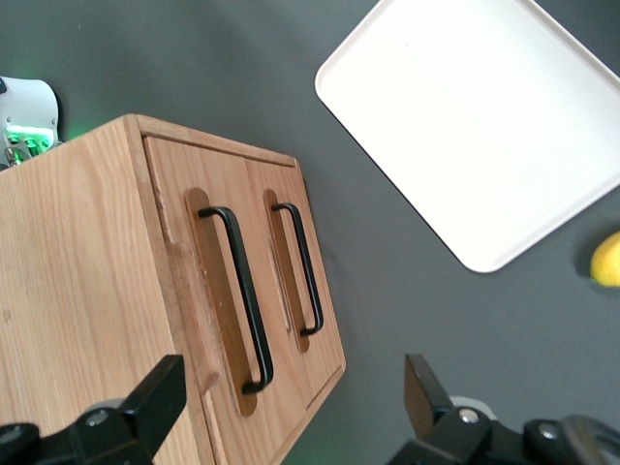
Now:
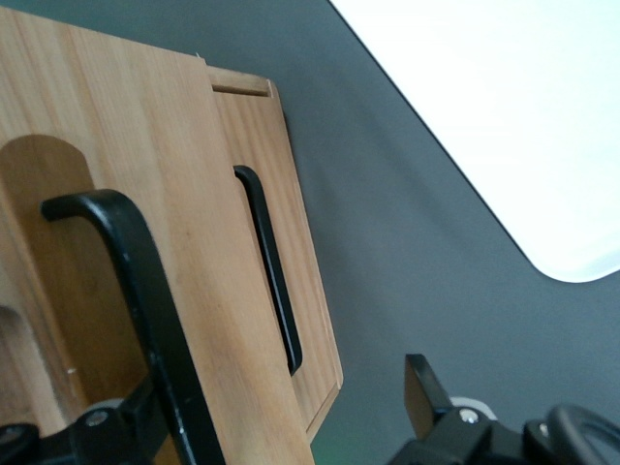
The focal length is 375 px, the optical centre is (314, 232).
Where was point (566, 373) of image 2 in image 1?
[493, 337]
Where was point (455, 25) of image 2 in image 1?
[405, 128]
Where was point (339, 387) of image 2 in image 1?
[343, 369]
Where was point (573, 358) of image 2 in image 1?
[495, 326]
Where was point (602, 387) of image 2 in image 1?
[514, 343]
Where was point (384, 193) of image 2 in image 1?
[369, 226]
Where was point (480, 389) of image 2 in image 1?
[441, 358]
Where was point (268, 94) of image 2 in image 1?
[295, 166]
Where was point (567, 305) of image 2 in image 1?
[486, 290]
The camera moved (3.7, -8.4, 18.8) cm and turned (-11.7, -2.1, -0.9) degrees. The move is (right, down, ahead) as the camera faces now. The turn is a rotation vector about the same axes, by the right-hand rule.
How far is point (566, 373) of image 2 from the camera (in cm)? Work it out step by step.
Same point in image 1: (493, 337)
Lens distortion: small
Corrected for the turn = (493, 337) rotated by (11.7, 2.1, 0.9) degrees = (502, 262)
Parallax in y = 262 − 373 = -111 px
Pixels from centre = 262 − 232 = 30 px
Depth = (focal length × move down − pixels from centre × move ahead) / parallax = (375 × (-8.4) − 30 × 18.8) / (-111) = (-3150 − 564) / (-111) = -3714 / (-111) = 33.5 cm
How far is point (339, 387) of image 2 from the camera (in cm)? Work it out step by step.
Same point in image 1: (343, 369)
Lens distortion: small
Corrected for the turn = (343, 369) rotated by (11.7, 2.1, 0.9) degrees = (354, 288)
Parallax in y = 288 − 387 = -99 px
Pixels from centre = 288 − 232 = 56 px
Depth = (focal length × move down − pixels from centre × move ahead) / parallax = (375 × (-8.4) − 56 × 18.8) / (-99) = (-3150 − 1052.8) / (-99) = -4202.8 / (-99) = 42.5 cm
